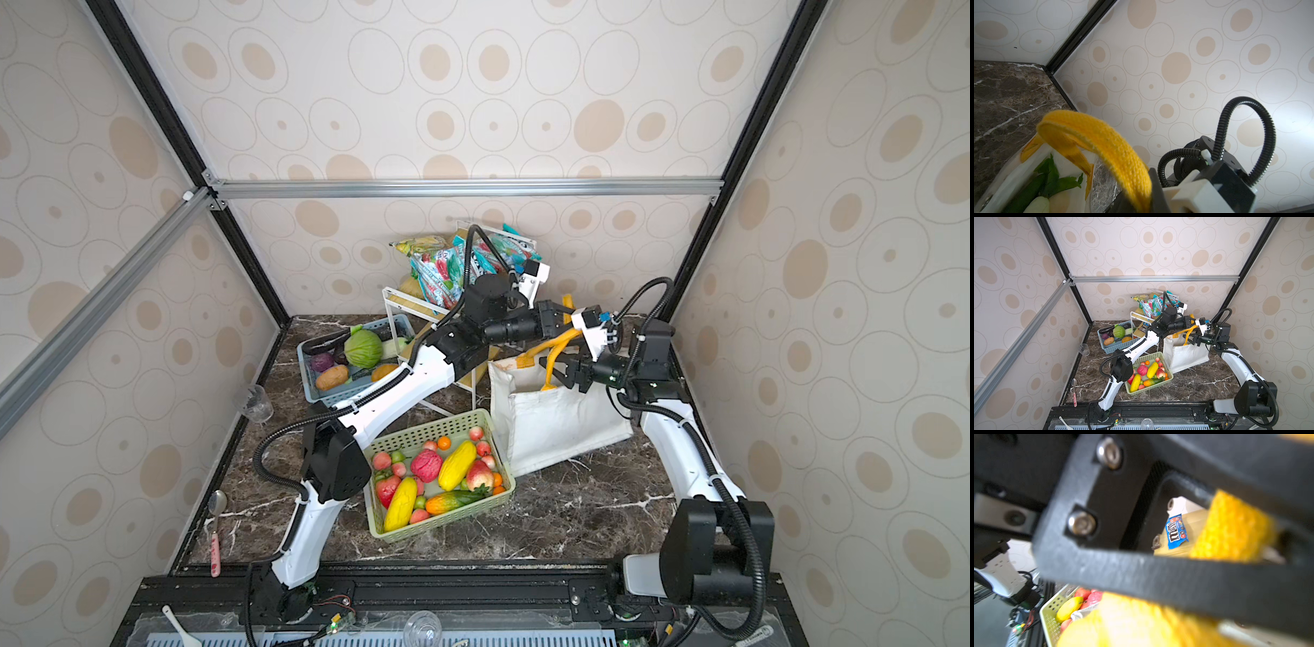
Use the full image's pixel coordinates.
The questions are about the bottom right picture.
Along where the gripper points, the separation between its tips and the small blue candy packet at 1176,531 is 23.4 centimetres.
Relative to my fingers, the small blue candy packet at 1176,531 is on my right.
